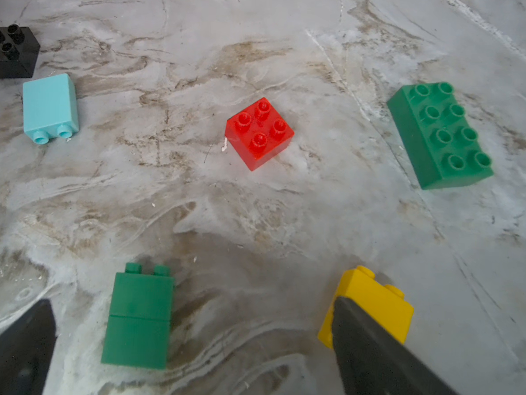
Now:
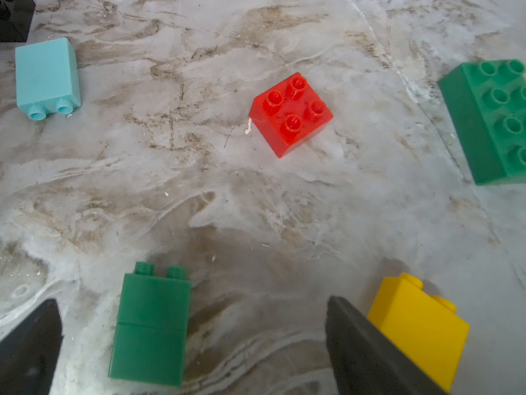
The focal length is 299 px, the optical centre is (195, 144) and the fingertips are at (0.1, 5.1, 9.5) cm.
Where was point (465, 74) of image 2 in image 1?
[405, 95]
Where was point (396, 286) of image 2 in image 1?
[351, 276]
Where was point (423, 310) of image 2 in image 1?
[374, 296]
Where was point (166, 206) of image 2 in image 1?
[153, 215]
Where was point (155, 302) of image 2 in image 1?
[142, 297]
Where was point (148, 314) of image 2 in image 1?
[136, 308]
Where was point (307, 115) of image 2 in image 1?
[272, 133]
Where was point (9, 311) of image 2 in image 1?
[14, 312]
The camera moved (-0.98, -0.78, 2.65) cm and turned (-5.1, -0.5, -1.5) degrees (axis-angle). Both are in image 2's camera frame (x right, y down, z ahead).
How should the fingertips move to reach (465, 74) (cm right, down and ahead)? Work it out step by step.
Same point in image 1: (405, 95)
Lens distortion: small
With the camera's turn undone = (405, 95) rotated by (5.1, 0.5, 1.5) degrees = (414, 73)
Parallax in x = 414 − 465 = -51 px
Pixels from centre = 414 − 195 = 219 px
Depth = (focal length × move right − pixels from centre × move ahead) / parallax = (299 × (-0.98) − 219 × 2.65) / (-51) = (-293.02 − 580.35) / (-51) = -873.37 / (-51) = 17.1 cm
Right of the camera ≈ 15.5 cm
Down from the camera ≈ -3.7 cm
Offset = (right, down, depth) − fingertips = (15.5, -3.7, 17.1) − (0.1, 5.1, 9.5) = (15.4, -8.8, 7.6) cm
Between the fingers? no
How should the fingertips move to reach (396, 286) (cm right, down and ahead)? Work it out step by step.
Same point in image 1: (351, 276)
Lens distortion: small
With the camera's turn undone = (351, 276) rotated by (5.1, 0.5, 1.5) degrees = (346, 250)
Parallax in x = 346 − 396 = -50 px
Pixels from centre = 346 − 195 = 151 px
Depth = (focal length × move right − pixels from centre × move ahead) / parallax = (299 × (-0.98) − 151 × 2.65) / (-50) = (-293.02 − 400.15) / (-50) = -693.17 / (-50) = 13.9 cm
Right of the camera ≈ 9.4 cm
Down from the camera ≈ 6.2 cm
Offset = (right, down, depth) − fingertips = (9.4, 6.2, 13.9) − (0.1, 5.1, 9.5) = (9.3, 1.1, 4.4) cm
Between the fingers? no
